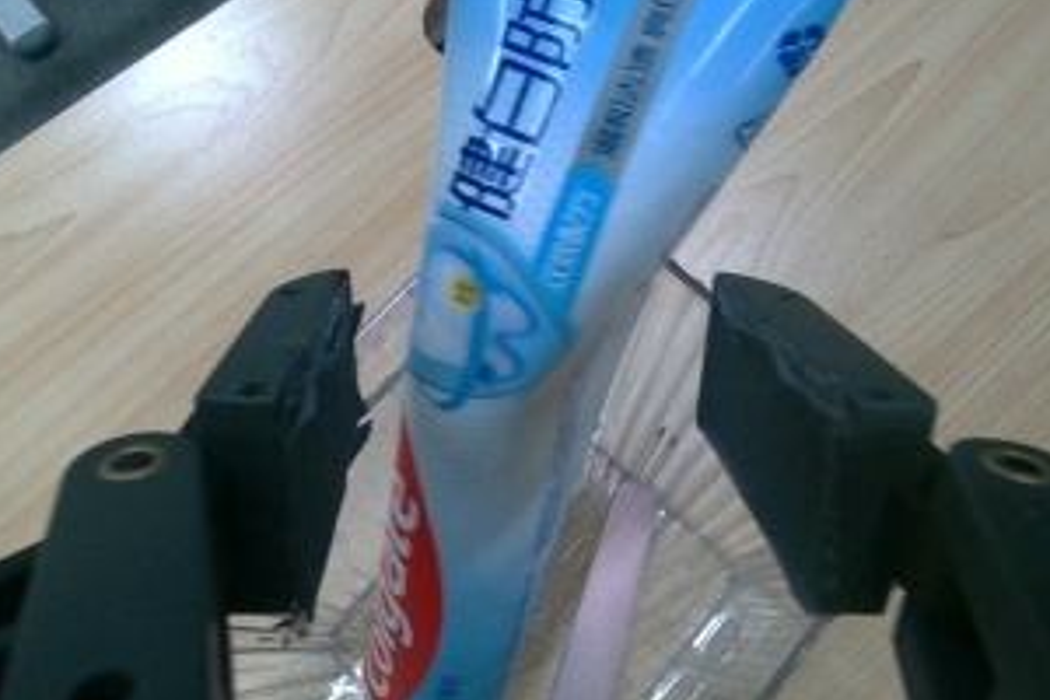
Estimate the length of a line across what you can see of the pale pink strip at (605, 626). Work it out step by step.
Physical size ~ 1.2 cm
Edge pixels: (574, 619), (629, 632)
Size in the image = sqrt((629 - 574)**2 + (632 - 619)**2) = 57 px
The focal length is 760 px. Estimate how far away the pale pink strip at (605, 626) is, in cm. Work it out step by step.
Depth = focal length * physical size / size in the image = 760 * 1.2 / 57 = 16.0 cm
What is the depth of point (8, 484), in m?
0.243
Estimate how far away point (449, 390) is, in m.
0.117
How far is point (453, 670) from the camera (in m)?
0.155
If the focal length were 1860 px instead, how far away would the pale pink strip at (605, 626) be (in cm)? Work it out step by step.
Depth = focal length * physical size / size in the image = 1860 * 1.2 / 57 = 39.2 cm
